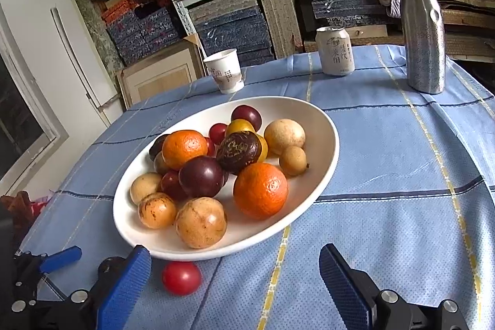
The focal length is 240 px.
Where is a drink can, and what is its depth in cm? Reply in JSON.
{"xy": [334, 51], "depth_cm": 35.3}
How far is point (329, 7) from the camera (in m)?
0.900
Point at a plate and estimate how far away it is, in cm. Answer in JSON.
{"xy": [330, 159], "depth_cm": 19.2}
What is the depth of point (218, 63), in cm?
43.5
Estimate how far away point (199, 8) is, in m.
1.091
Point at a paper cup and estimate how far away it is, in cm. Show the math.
Pixel: (225, 71)
Edges: (211, 76), (241, 68)
Apparent size = √((241 − 211)² + (76 − 68)²) = 31 px
True size ≈ 6.2 cm
Depth = focal length × true size ÷ apparent size = 240 × 6.2 ÷ 31 = 48.0 cm
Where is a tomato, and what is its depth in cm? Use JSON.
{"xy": [181, 278], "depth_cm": 16.6}
